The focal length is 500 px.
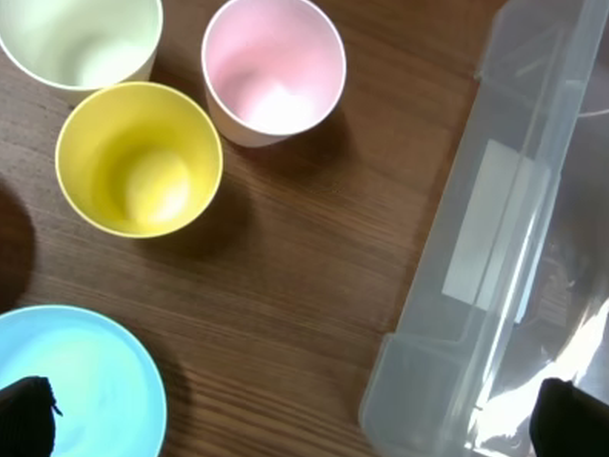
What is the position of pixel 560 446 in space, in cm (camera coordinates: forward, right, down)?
(8.6, 4.4, 3.8)

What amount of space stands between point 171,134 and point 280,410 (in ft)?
0.62

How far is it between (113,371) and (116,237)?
8.2 centimetres

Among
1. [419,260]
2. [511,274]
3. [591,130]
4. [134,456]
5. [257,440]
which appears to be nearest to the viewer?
[511,274]

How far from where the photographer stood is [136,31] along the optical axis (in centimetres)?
30.3

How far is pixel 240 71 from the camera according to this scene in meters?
0.33

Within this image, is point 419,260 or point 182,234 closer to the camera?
point 182,234

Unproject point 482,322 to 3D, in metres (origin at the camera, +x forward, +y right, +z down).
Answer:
(0.230, 0.081, 0.043)

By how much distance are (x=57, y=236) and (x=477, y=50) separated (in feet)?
1.08

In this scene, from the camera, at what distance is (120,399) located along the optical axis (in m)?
0.30

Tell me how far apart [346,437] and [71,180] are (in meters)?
0.24

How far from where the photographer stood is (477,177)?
12.51 inches

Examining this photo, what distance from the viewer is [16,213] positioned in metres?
0.30

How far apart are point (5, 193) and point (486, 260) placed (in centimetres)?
27.9

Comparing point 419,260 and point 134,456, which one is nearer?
point 134,456

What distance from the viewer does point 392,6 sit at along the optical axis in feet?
1.21

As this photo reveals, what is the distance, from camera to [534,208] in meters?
0.23

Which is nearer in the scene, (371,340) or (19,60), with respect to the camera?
(19,60)

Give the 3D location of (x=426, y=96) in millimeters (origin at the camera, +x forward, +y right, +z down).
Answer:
(371, 90, -98)

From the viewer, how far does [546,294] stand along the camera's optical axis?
0.38 metres

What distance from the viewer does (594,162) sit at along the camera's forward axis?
403 mm

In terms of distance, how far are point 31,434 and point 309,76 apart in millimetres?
259

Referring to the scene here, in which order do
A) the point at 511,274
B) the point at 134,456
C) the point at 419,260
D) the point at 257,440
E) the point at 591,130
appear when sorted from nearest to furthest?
the point at 511,274
the point at 134,456
the point at 257,440
the point at 419,260
the point at 591,130
